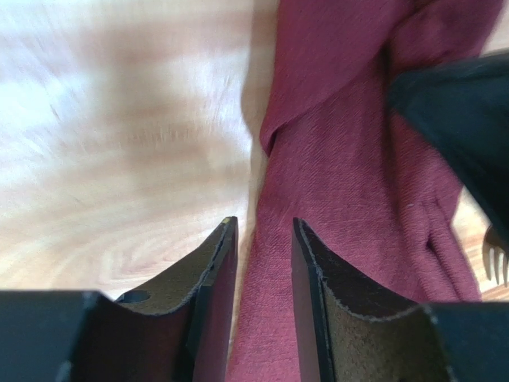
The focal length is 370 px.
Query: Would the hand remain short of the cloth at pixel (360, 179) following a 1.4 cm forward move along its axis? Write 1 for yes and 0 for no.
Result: 1
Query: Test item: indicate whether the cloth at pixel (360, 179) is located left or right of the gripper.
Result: Right.
